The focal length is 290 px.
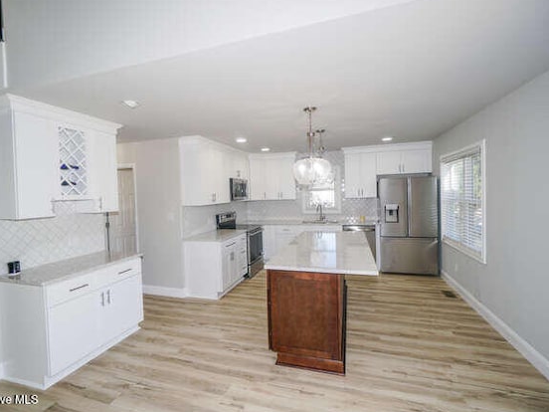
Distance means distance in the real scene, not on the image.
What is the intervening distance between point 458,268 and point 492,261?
112cm

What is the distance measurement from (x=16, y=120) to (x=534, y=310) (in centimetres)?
473

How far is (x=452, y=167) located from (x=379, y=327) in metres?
2.87

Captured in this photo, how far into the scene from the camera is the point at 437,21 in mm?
1558

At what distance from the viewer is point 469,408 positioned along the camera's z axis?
82.4 inches

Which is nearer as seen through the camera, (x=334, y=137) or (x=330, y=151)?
(x=334, y=137)

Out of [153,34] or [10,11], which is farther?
[10,11]

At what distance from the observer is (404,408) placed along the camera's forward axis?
6.86 ft

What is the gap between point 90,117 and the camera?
3.00 metres

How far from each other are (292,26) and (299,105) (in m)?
1.38

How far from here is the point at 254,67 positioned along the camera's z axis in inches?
78.4

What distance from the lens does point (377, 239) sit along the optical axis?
18.1ft

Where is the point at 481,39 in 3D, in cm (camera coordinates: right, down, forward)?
(124, -100, 177)

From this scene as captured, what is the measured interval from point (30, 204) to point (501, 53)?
12.5 ft

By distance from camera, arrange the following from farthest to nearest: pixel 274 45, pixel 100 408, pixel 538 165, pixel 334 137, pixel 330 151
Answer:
pixel 330 151
pixel 334 137
pixel 538 165
pixel 100 408
pixel 274 45

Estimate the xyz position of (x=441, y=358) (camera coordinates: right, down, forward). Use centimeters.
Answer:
(151, 139, 269)

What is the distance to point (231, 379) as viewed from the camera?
2421mm

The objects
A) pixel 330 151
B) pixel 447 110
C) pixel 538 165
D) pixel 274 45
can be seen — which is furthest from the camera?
pixel 330 151

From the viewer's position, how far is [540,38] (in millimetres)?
1816

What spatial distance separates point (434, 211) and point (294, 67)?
13.7ft

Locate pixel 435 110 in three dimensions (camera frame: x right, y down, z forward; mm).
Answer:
(1813, -1078, 3335)

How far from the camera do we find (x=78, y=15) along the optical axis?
79.3 inches

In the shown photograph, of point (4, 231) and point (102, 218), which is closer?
point (4, 231)
